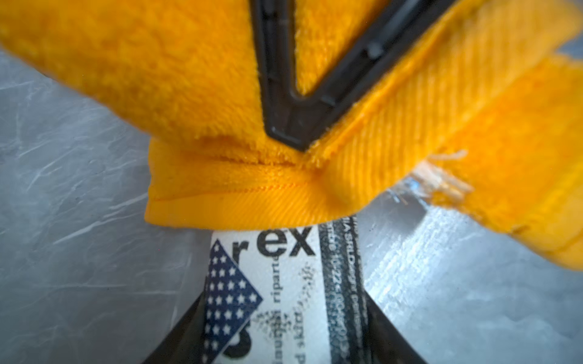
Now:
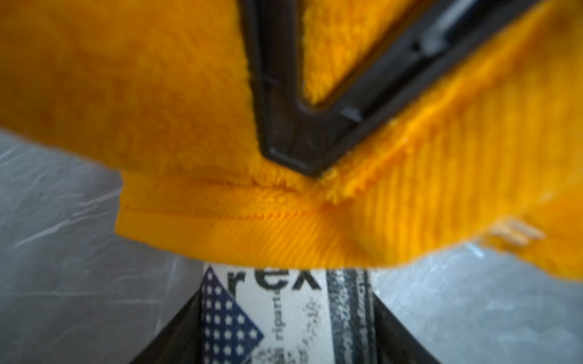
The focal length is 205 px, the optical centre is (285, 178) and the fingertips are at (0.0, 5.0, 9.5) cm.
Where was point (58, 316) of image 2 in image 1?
[88, 305]
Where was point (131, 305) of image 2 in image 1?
[151, 295]
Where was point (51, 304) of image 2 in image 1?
[83, 295]
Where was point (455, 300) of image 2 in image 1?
[437, 291]
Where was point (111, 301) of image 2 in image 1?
[134, 292]
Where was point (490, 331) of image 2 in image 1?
[471, 320]
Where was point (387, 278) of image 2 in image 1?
[374, 270]
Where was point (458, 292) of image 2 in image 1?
[440, 284]
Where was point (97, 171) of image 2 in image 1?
[125, 179]
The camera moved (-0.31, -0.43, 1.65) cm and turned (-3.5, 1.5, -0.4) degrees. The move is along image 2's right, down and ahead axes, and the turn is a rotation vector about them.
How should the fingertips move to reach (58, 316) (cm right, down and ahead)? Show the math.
Match in image 1: (88, 305)
Lens distortion: small
Corrected for the turn = (88, 305) rotated by (3.5, -1.5, 0.4) degrees = (84, 290)
Disparity in x = 84 - 58 = 26 px
Pixels from centre = 84 - 285 = -201 px
Depth = (focal length × move right - pixels from centre × move ahead) / disparity = (205 × (-0.31) - (-201) × 1.65) / 26 = (-63.55 - (-331.65)) / 26 = 268.1 / 26 = 10.3 cm
Right of the camera ≈ -11.5 cm
Down from the camera ≈ 6.5 cm
Offset = (right, down, depth) - fingertips = (-11.5, 6.5, 10.3) - (0.0, 5.0, 9.5) = (-11.5, 1.5, 0.8) cm
Would the fingertips close on that exact spot? no
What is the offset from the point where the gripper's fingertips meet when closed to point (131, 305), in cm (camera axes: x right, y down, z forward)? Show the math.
Match in image 1: (151, 295)
Lens distortion: small
Corrected for the turn = (151, 295) rotated by (3.5, -1.5, 0.4) degrees = (147, 280)
Disparity in y = 280 - 305 = -25 px
Pixels from centre = 280 - 178 = 102 px
Depth = (focal length × move down - pixels from centre × move ahead) / disparity = (205 × (-0.43) - 102 × 1.65) / (-25) = (-88.15 - 168.3) / (-25) = -256.45 / (-25) = 10.3 cm
Right of the camera ≈ -7.8 cm
Down from the camera ≈ 6.0 cm
Offset = (right, down, depth) - fingertips = (-7.8, 6.0, 10.3) - (0.0, 5.0, 9.5) = (-7.8, 1.0, 0.8) cm
Would the fingertips close on that exact spot? no
